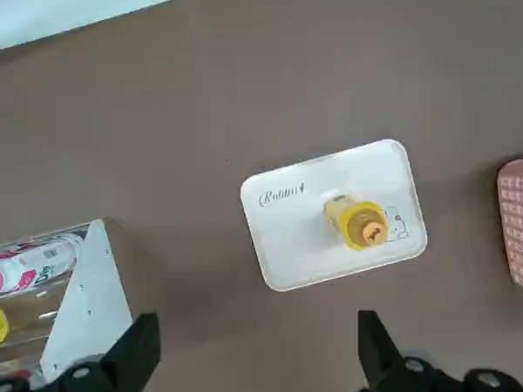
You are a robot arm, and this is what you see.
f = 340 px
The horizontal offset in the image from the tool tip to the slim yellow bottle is 110 mm right.
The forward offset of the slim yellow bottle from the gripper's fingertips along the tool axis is 271 mm.
